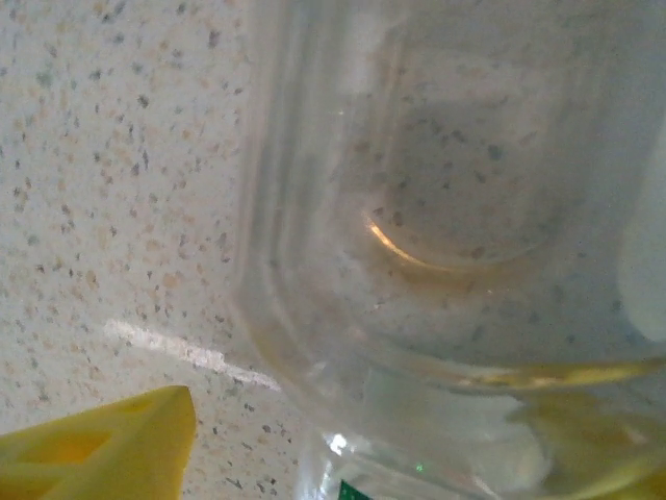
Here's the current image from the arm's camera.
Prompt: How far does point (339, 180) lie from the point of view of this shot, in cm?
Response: 9.3

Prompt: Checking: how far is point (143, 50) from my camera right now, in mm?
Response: 95

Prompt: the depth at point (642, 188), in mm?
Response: 82

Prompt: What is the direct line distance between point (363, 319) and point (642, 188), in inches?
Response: 2.6

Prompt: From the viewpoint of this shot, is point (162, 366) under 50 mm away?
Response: No

